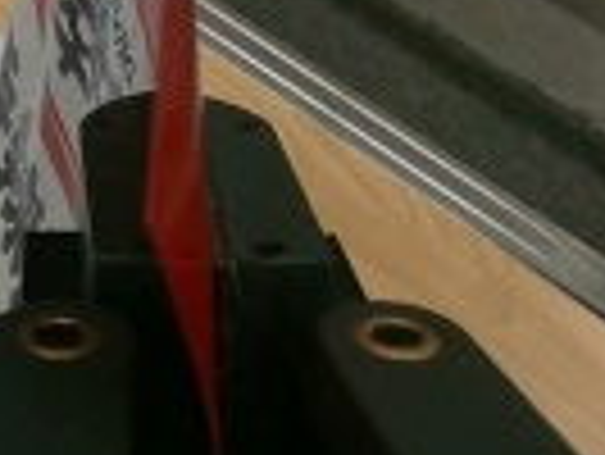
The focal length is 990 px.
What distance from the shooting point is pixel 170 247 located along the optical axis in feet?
0.268

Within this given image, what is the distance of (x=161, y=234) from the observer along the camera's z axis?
0.271 feet

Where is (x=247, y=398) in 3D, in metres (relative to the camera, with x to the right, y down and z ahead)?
(-0.005, 0.013, 0.082)

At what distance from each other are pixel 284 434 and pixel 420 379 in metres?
0.016

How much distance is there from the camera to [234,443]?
0.269ft

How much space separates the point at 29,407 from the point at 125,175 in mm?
32

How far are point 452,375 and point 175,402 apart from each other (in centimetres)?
2.3

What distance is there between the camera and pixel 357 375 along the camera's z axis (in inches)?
2.78

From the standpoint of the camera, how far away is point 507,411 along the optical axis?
0.069m

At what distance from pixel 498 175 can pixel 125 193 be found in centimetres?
133.8

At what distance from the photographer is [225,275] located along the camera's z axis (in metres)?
0.082

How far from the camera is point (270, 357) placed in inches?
3.22

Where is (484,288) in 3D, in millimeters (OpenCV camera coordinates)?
(81, 27, 496)

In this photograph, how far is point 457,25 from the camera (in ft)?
5.024

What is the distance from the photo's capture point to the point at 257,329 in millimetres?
81

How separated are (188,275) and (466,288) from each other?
0.418 metres

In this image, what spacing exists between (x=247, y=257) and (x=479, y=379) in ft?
0.066

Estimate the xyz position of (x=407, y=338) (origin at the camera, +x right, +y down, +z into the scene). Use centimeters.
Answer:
(0.7, 0.8, 7.7)
